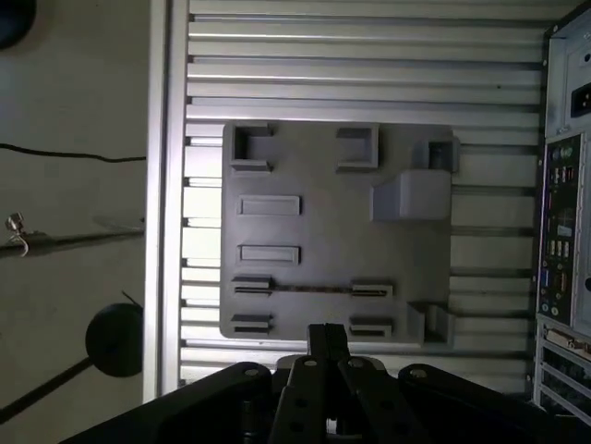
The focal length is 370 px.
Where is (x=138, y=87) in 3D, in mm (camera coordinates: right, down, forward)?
(-503, -443, 1160)

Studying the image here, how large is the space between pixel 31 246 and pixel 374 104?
440 mm

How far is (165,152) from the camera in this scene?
360 millimetres

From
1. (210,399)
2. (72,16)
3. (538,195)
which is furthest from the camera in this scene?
(72,16)

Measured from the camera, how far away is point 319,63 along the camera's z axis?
0.348m

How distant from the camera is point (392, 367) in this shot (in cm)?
35.2

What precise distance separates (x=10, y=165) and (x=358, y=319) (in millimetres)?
1330

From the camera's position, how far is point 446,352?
0.350 meters

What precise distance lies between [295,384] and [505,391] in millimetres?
338

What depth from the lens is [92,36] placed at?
1.158m

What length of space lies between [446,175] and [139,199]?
3.703 feet

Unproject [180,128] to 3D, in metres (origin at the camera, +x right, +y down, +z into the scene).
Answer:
(-0.113, -0.095, 0.355)

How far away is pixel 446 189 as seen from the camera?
0.205 metres

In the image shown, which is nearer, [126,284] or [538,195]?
[538,195]

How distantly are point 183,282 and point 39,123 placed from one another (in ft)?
3.790

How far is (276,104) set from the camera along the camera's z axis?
351 mm

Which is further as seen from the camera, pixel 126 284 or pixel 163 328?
pixel 126 284

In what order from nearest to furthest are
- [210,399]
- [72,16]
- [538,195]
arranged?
1. [210,399]
2. [538,195]
3. [72,16]

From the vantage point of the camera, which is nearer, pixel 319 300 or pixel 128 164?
pixel 319 300

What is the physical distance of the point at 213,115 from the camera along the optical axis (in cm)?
35.3

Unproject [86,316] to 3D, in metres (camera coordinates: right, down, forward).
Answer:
(-0.688, 0.298, 1.187)

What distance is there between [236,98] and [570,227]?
0.313 meters

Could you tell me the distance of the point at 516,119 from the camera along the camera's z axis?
1.127ft
